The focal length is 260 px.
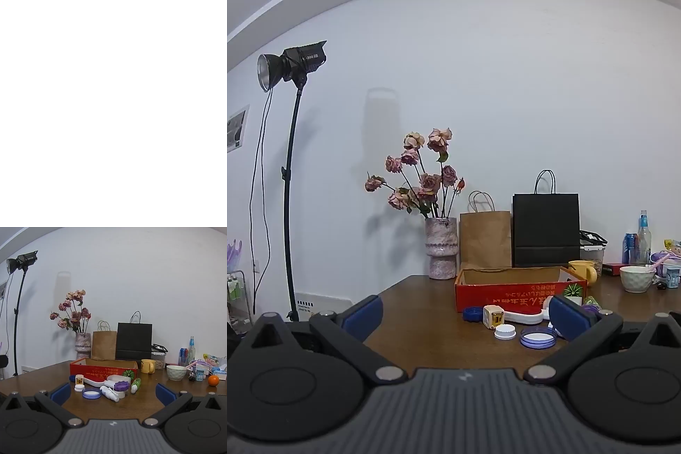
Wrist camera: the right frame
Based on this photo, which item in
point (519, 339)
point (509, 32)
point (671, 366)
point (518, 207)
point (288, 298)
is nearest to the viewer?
point (671, 366)

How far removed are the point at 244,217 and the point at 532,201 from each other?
1.788m

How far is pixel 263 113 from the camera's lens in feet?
4.391

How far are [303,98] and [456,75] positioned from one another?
96.0 centimetres

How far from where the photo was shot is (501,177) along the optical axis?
1.065 meters

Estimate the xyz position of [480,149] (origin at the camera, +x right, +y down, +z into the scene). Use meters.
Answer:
(0.112, -0.331, 1.080)

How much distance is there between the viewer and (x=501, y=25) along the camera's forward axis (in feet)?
3.439

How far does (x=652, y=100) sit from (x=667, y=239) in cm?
70.6

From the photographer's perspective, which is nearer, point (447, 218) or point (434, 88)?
point (447, 218)

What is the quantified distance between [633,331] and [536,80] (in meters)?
1.236

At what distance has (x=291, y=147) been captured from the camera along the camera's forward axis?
886 millimetres

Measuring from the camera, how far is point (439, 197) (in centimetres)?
109.6

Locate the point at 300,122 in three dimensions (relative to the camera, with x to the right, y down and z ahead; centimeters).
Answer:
(-91.1, -62.3, 126.5)

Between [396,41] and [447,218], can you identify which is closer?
[447,218]

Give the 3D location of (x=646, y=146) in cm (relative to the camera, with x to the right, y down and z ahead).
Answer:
(89.0, -38.5, 93.2)

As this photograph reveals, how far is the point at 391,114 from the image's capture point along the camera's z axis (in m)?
1.156

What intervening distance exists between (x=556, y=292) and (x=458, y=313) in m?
0.241

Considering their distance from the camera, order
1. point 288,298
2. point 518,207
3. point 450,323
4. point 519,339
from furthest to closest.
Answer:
point 288,298, point 518,207, point 450,323, point 519,339

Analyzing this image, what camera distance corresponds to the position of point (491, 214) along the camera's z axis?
1022 millimetres

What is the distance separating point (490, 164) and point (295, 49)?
1.035 meters

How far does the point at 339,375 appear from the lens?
53 mm

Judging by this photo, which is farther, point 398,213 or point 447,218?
point 398,213

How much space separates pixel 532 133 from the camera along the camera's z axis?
103.8 cm
